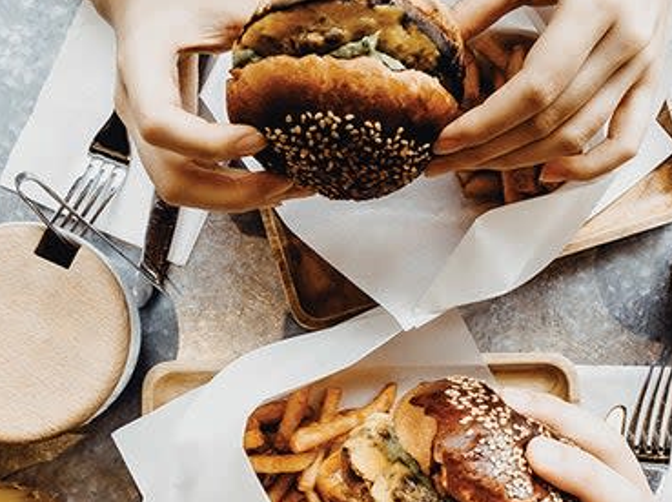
Comparing the spot at pixel column 397, row 128 with the spot at pixel column 197, row 497, the object at greater depth is the spot at pixel column 197, row 497.
The straight-line distance between the spot at pixel column 102, row 202 and the folded napkin located at column 77, row 130 is 2 inches.
In camera coordinates, the folded napkin located at column 77, row 130 has a depth of 29 inches.
From where the picture was taken, the spot at pixel column 102, row 202 is about 29 inches away.
The distance of the spot at pixel column 15, row 15 from the spot at pixel column 197, row 497 is about 12 inches.
The spot at pixel column 15, row 15 lies at roughly 30 inches from the camera.
